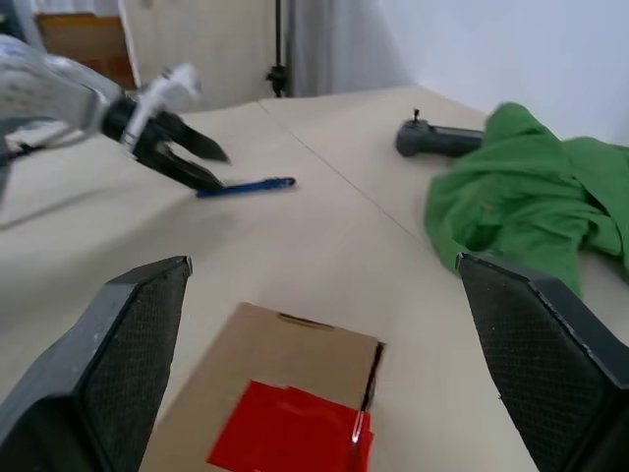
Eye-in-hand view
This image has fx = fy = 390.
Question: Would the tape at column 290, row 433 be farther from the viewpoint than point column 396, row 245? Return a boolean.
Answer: False

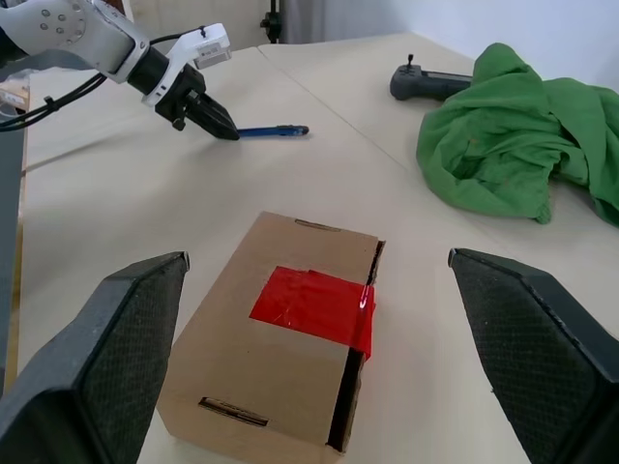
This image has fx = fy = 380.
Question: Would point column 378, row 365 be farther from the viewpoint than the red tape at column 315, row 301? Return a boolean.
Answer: True

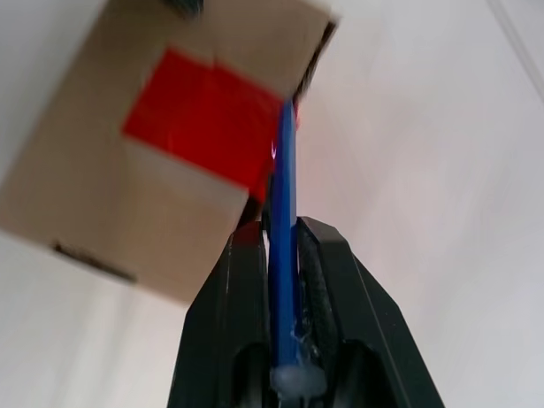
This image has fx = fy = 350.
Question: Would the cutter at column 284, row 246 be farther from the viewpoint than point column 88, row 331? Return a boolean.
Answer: False

